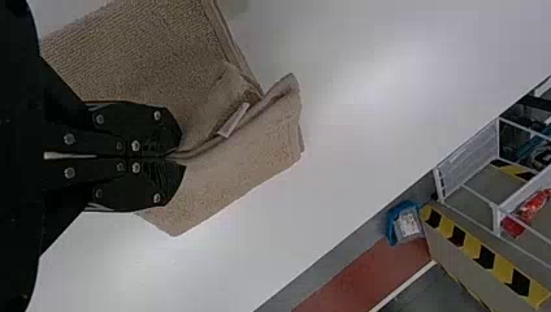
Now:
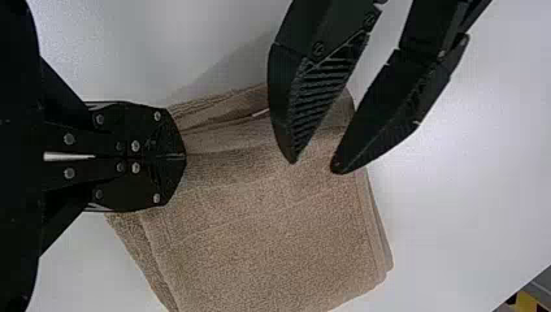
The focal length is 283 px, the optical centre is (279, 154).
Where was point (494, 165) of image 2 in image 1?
[383, 70]
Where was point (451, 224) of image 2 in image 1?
[348, 121]
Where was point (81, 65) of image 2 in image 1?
out of view
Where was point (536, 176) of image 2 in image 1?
[419, 83]
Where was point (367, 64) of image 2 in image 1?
out of view
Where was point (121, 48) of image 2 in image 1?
out of view
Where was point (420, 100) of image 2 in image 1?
out of view
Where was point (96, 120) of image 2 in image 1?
on the gripper
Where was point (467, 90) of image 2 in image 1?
out of view
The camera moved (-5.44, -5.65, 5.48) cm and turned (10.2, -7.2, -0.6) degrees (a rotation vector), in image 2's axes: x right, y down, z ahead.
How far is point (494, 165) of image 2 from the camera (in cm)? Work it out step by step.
Same point in image 1: (383, 70)
Lens distortion: small
With the camera's turn undone = (383, 70) rotated by (-10.2, 7.2, 0.6) degrees = (422, 121)
Shift in x = 422 - 494 = -72 px
Pixels from centre = 422 - 279 = 143 px
Depth = (focal length × move right - pixels from centre × move ahead) / shift = (283 × (-5.44) - 143 × 5.48) / (-72) = (-1539.52 - 783.64) / (-72) = -2323.16 / (-72) = 32.3 cm
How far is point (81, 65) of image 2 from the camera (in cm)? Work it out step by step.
Same point in image 1: out of view, so can't triangulate
Estimated depth ≈ 17.5 cm
